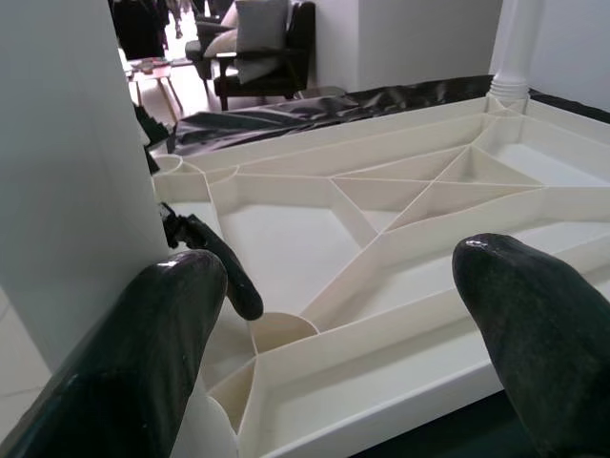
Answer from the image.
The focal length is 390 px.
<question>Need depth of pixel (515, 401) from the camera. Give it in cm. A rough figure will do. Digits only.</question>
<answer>8</answer>
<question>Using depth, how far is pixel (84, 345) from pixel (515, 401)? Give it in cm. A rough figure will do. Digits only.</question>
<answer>8</answer>
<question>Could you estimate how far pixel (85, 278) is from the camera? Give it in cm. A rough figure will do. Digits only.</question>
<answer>8</answer>
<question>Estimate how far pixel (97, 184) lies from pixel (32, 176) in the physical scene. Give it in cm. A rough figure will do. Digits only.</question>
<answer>1</answer>
